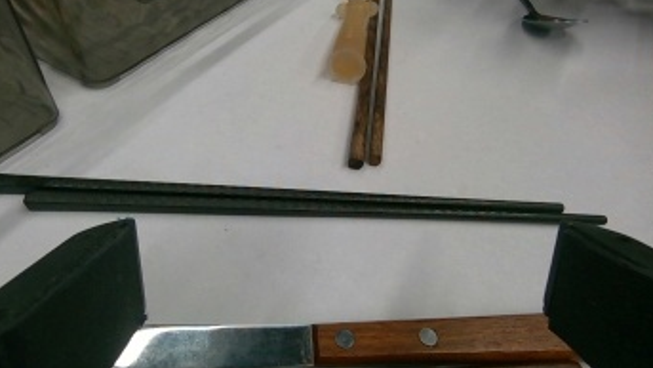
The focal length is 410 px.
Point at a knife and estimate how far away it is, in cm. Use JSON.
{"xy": [501, 338], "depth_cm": 13.2}
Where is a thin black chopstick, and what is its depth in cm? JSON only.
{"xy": [16, 184], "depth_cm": 15.9}
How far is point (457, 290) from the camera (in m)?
0.15
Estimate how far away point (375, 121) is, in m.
0.21
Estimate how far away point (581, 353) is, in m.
0.08
